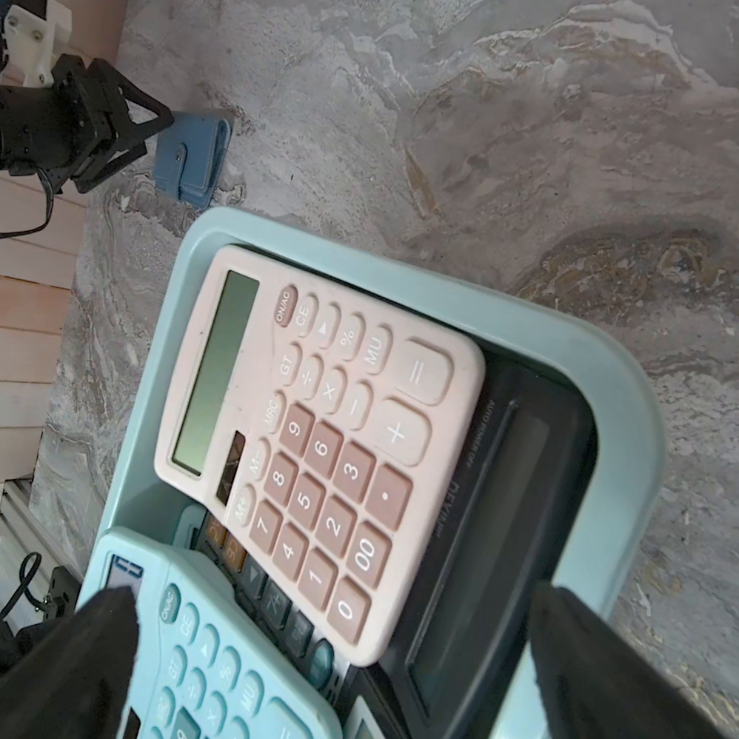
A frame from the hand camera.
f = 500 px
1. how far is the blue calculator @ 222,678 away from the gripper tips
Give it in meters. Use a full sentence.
The straight-line distance between the gripper tips and the blue calculator @ 222,678 is 0.155m.
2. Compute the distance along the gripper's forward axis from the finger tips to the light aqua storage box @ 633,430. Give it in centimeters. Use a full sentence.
Ignoring sideways offset, the light aqua storage box @ 633,430 is ahead of the fingertips along the gripper's axis by 3.4cm.
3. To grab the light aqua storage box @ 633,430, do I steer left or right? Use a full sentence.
To grasp the light aqua storage box @ 633,430, the jaws have to slide right.
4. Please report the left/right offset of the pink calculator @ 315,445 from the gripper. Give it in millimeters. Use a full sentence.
For the fingers to line up with the pink calculator @ 315,445, the hand should shift 10mm left.
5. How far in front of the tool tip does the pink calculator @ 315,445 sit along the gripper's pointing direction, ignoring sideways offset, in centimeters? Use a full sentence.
Looking down the gripper's axis, the fingertips are behind the pink calculator @ 315,445 by 9.8cm.
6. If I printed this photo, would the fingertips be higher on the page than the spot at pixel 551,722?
Yes.
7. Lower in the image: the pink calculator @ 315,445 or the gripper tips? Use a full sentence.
The gripper tips are lower in the image.
